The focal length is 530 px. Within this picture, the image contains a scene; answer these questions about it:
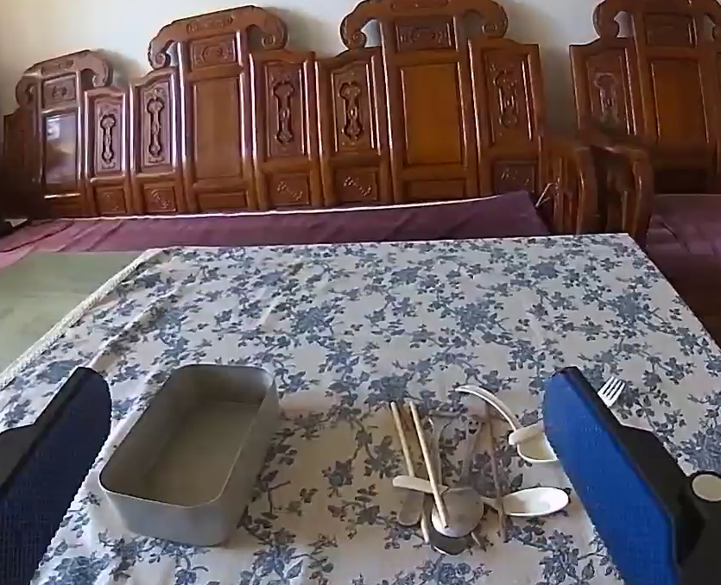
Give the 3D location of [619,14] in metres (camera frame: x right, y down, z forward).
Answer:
(0.831, -0.837, 1.355)

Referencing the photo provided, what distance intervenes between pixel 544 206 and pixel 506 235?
210 millimetres

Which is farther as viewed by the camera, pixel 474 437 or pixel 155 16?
pixel 155 16

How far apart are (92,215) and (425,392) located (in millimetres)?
1689

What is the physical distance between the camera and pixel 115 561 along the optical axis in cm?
38.3

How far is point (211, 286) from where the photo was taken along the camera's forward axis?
902mm

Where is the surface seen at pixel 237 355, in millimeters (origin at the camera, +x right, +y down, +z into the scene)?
(-161, 85, 691)

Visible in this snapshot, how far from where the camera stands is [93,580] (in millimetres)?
364

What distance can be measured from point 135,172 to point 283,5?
78.8 cm

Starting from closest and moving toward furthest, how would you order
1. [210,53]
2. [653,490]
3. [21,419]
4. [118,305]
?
[653,490] < [21,419] < [118,305] < [210,53]

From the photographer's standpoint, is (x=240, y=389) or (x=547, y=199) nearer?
(x=240, y=389)

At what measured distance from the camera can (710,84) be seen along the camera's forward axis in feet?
4.363

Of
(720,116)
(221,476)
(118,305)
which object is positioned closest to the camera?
(221,476)

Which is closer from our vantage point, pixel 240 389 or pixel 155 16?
pixel 240 389

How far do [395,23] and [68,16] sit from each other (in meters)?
1.293

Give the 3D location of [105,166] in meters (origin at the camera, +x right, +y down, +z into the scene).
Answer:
(-0.946, -0.453, 1.775)

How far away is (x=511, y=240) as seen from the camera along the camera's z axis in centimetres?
95.9

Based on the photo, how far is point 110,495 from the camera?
397 mm

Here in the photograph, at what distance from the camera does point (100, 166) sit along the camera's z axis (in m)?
1.781

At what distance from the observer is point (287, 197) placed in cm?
167.2

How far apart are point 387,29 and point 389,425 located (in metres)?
1.337

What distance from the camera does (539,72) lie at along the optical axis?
144.7 centimetres

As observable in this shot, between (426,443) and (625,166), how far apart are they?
2.757 feet
